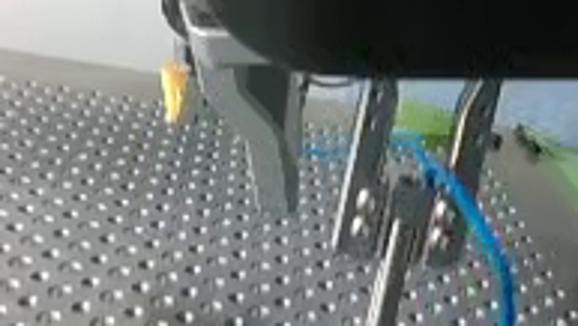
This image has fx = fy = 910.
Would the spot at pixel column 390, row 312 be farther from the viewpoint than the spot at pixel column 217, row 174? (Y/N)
N.
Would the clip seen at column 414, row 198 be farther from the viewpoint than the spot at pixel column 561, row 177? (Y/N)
N.
